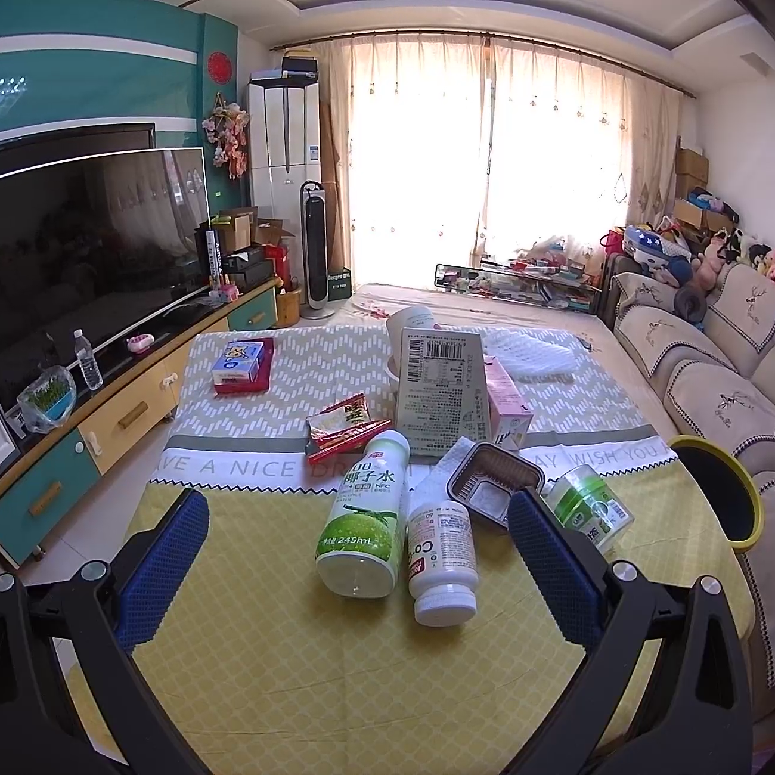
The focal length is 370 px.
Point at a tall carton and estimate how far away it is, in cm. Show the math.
Pixel: (437, 401)
Edge pixels: (398, 391), (488, 397)
Apparent size = √((488 − 398)² + (397 − 391)²) = 90 px
Actual size ≈ 8.4 cm
Distance = focal length × actual size / apparent size = 370 × 8.4 / 90 = 34.5 cm
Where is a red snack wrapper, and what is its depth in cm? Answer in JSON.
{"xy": [344, 427], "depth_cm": 35.3}
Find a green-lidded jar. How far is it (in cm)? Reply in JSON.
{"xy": [592, 513], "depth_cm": 22.7}
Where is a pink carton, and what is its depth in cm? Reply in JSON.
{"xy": [505, 406], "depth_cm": 33.8}
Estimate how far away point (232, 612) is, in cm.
21.6
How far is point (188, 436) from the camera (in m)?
0.38
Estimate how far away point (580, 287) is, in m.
2.22
